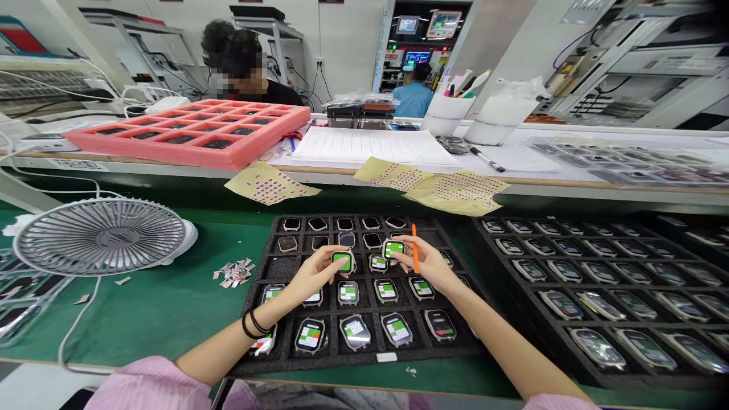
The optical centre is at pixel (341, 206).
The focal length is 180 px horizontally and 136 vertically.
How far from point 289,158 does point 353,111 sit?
252 mm

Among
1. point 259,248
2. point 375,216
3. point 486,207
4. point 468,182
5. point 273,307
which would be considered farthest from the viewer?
point 375,216

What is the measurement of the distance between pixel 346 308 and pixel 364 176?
0.301 metres

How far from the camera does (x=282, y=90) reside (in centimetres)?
93.1

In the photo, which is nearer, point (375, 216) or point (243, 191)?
point (243, 191)

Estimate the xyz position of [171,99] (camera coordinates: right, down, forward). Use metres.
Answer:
(-0.502, -0.419, 0.535)

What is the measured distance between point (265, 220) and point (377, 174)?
0.375 m

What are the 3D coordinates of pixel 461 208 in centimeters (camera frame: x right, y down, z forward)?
(25.0, 0.7, 37.7)

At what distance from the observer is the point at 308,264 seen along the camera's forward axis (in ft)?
0.939

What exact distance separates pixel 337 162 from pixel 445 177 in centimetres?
18.8

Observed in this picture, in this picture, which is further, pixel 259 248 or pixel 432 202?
pixel 259 248

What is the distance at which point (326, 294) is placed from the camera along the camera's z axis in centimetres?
33.2

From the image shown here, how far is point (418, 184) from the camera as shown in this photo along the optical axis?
32.9cm

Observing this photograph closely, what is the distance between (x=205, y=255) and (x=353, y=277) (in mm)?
348

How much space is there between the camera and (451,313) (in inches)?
12.23

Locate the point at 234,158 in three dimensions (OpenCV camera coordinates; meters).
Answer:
(-0.162, -0.097, 0.276)

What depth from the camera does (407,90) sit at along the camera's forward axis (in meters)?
1.823

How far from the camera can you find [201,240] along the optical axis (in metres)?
0.458

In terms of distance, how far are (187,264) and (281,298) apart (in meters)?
0.295

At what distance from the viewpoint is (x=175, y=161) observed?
0.988 feet

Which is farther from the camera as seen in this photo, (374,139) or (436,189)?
(374,139)

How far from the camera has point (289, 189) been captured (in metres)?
0.364

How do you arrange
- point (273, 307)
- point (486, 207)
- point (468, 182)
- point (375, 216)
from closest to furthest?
1. point (273, 307)
2. point (468, 182)
3. point (486, 207)
4. point (375, 216)
